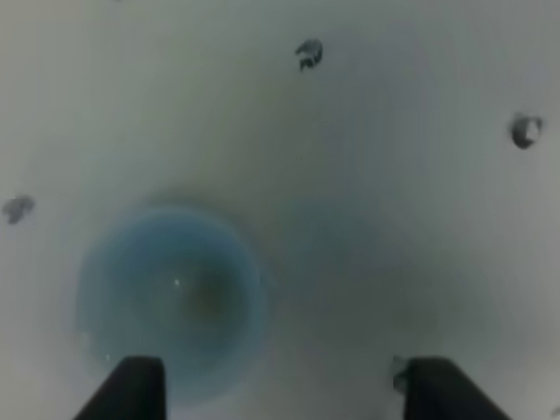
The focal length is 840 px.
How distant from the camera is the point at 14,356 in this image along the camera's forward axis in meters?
0.291

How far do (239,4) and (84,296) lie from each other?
112 millimetres

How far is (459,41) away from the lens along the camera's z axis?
0.270 meters

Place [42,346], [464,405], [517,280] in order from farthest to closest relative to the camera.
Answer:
[42,346] → [517,280] → [464,405]

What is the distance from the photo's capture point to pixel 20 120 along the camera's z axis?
0.965 ft

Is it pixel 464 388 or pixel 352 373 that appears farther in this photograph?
pixel 352 373

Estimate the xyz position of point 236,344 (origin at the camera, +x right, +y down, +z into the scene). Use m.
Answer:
(-0.014, 0.044, 0.276)

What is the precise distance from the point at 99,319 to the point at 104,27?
0.329ft

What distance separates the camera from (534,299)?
0.263 meters

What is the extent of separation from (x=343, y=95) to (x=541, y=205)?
7.1cm

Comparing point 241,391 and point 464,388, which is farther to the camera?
point 241,391

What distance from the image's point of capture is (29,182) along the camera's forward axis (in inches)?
11.51

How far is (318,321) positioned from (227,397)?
39mm

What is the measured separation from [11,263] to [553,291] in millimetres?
179

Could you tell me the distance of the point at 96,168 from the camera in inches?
11.36

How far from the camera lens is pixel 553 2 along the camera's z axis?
266 millimetres

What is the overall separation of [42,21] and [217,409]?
14.7cm

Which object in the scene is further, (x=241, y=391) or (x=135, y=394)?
(x=241, y=391)

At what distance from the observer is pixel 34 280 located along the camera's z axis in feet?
0.953

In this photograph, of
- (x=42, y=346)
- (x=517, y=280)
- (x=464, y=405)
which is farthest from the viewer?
(x=42, y=346)

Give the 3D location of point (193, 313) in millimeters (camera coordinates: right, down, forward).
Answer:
(-28, 34, 279)

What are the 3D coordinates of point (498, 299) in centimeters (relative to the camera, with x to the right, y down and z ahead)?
(6.8, 2.8, 26.5)

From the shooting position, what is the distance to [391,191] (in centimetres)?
27.1
